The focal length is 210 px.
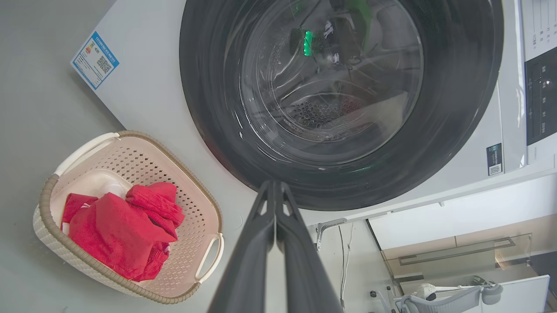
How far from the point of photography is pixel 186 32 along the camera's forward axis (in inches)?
13.17

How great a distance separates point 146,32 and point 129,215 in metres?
0.317

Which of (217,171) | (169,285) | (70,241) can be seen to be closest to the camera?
(70,241)

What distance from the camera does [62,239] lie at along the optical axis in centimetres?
23.9

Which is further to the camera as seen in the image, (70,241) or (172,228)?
(172,228)

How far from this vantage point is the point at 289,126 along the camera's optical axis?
0.422 meters

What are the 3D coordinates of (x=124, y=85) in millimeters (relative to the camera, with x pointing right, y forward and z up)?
(-318, 434, 139)

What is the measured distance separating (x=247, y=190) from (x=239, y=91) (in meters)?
0.230

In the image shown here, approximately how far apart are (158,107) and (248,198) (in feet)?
0.925

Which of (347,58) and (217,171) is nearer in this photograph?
(347,58)

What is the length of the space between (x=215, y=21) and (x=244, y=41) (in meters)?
0.054

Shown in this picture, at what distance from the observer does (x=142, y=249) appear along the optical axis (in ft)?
1.035

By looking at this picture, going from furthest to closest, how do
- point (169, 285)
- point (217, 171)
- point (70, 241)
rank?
1. point (217, 171)
2. point (169, 285)
3. point (70, 241)

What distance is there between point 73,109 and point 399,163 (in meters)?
0.617

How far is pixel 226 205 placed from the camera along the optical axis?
545 mm

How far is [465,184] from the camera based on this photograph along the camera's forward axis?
14.72 inches

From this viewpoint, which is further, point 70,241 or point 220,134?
point 220,134

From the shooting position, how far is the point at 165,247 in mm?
392

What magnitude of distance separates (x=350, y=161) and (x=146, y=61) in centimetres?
43.1

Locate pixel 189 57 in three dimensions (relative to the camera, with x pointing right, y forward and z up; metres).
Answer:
(-0.148, 0.350, 0.157)

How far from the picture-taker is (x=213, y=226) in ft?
1.451

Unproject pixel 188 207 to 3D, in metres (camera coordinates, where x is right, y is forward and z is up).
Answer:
(-0.202, 0.479, -0.125)

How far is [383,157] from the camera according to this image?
0.364m
